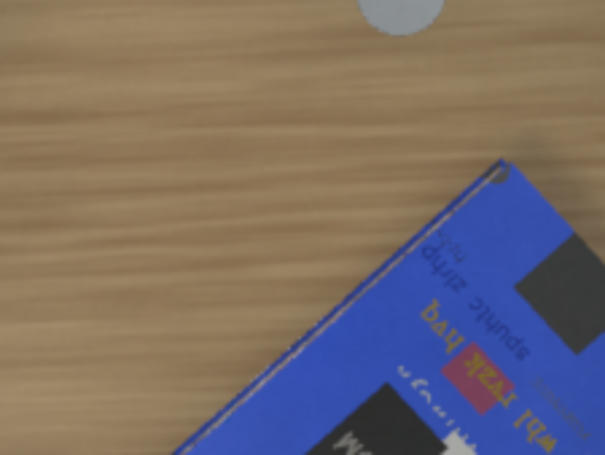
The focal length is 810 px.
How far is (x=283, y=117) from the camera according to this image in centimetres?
21.6

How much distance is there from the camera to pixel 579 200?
0.22 m

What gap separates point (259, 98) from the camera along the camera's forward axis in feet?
0.70

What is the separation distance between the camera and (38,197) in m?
0.22

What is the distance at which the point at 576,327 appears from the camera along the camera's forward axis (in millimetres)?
213

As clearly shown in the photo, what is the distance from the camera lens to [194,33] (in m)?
0.21

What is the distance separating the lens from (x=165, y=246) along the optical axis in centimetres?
22.2

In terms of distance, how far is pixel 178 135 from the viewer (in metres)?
0.22
